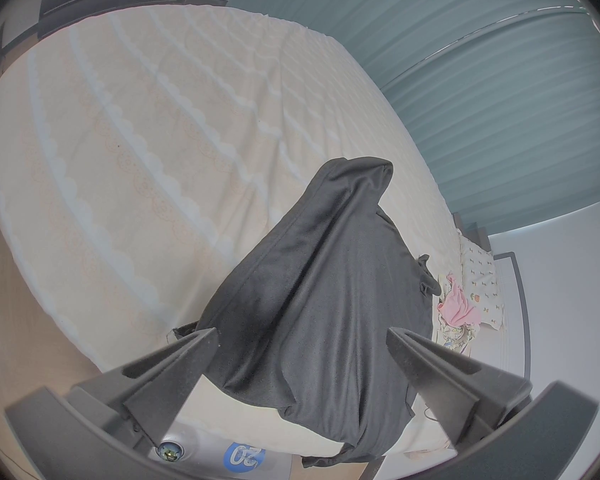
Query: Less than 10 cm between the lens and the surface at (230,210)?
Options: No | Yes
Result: No
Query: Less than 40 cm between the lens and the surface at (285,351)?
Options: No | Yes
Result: Yes
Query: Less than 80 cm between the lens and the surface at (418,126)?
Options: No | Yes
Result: No
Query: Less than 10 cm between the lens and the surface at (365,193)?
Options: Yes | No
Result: No
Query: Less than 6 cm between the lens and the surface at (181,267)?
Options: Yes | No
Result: No
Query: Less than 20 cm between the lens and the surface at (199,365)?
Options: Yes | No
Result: Yes
